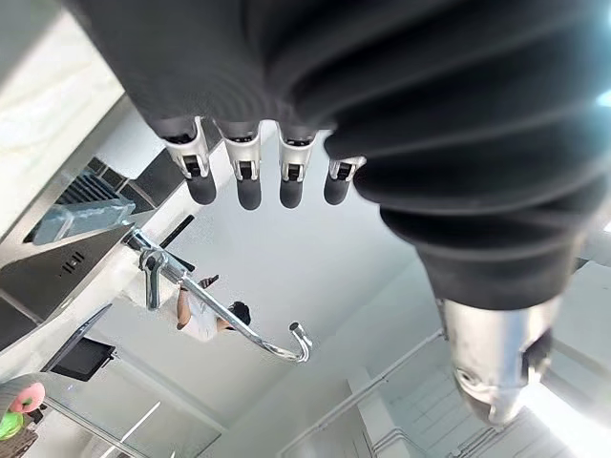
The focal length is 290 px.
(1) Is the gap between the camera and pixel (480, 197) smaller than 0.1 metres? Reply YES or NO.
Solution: YES
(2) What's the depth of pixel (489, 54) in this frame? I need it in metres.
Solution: 0.045 metres
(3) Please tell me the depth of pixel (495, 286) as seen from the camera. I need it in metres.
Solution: 0.075 metres
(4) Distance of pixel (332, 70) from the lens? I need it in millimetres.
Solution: 55 millimetres
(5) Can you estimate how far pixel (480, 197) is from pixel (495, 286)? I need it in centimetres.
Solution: 3.2 centimetres
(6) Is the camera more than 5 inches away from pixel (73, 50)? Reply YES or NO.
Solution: YES
